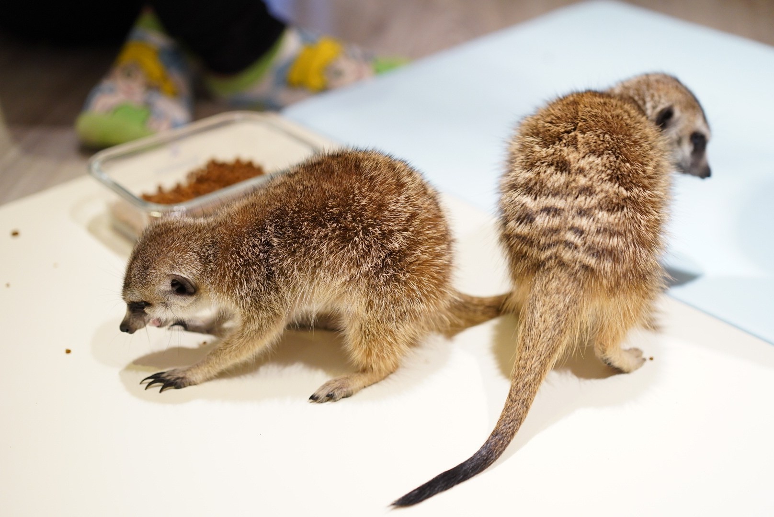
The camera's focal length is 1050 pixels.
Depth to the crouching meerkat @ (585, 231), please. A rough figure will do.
55 centimetres
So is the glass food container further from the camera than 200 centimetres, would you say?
nope
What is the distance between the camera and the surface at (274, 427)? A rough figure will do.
57 centimetres
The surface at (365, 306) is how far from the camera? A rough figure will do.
58 centimetres
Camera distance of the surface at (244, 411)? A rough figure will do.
58 centimetres
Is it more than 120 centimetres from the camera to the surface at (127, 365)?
nope
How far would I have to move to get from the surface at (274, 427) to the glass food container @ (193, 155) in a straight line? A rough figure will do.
30 centimetres
